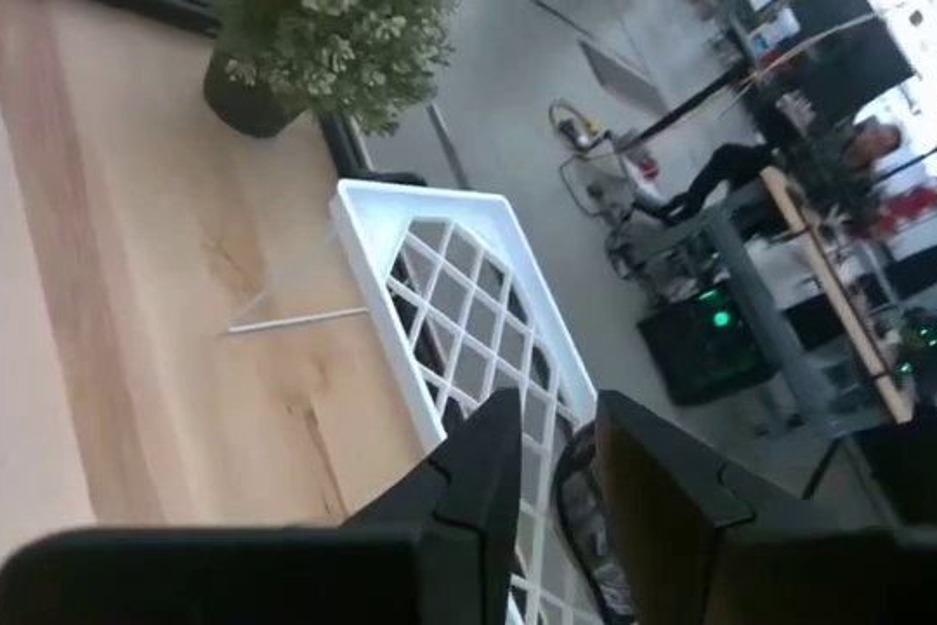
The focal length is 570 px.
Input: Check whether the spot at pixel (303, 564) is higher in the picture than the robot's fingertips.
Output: no
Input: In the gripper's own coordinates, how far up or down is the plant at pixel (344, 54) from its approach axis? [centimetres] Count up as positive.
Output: 8.2
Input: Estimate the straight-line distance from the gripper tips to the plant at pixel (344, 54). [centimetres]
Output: 29.8
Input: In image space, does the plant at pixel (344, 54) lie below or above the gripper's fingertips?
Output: above
